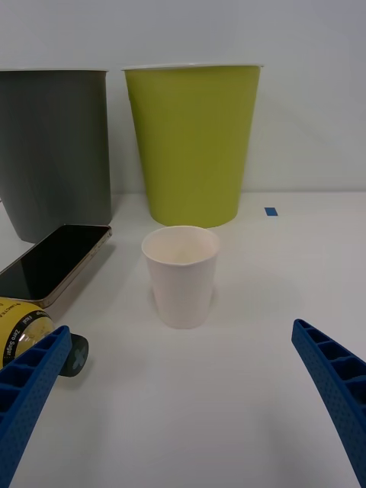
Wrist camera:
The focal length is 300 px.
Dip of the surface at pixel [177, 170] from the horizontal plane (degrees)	86°
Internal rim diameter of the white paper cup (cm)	6.7 cm
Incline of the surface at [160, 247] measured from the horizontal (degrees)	78°
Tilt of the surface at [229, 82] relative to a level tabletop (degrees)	78°
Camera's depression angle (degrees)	29°
